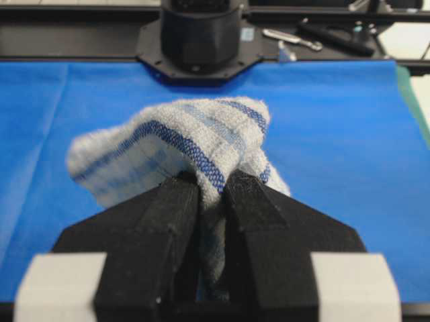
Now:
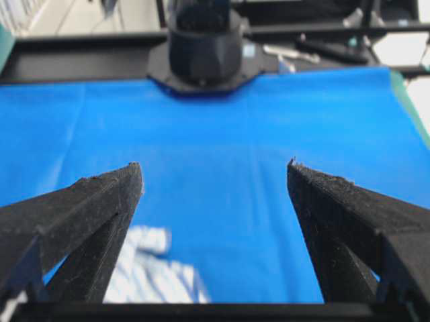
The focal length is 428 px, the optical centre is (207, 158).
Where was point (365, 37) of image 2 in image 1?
[371, 25]
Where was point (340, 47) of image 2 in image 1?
[344, 35]
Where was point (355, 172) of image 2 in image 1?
[355, 178]
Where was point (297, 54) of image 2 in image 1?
[298, 40]
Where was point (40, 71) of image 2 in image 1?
[20, 45]
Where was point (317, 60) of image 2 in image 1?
[319, 48]
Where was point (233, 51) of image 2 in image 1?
[231, 35]
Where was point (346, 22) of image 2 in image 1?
[352, 6]
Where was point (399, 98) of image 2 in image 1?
[405, 97]
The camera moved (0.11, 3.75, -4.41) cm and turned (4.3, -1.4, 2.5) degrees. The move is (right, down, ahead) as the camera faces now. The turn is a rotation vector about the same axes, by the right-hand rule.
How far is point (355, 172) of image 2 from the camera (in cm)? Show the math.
Same point in image 1: (355, 178)
Lens distortion: small
Without the rotation = (355, 178) rotated by (-4.3, 1.4, -2.5) degrees = (369, 204)
Disparity in y = 204 - 172 = 32 px
Pixels from centre = 204 - 158 = 46 px
Depth = (focal length * move down - pixels from centre * move ahead) / disparity = (428 * 3.75 - 46 * (-4.41)) / 32 = (1605 - (-202.86)) / 32 = 1807.86 / 32 = 56.5 cm
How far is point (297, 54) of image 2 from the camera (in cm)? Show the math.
Same point in image 1: (298, 40)
Lens distortion: small
Without the rotation = (298, 40) rotated by (-4.3, 1.4, -2.5) degrees = (303, 69)
Disparity in y = 69 - 54 = 15 px
Pixels from centre = 69 - 158 = -89 px
Depth = (focal length * move down - pixels from centre * move ahead) / disparity = (428 * 3.75 - (-89) * (-4.41)) / 15 = (1605 - 392.49) / 15 = 1212.51 / 15 = 80.8 cm
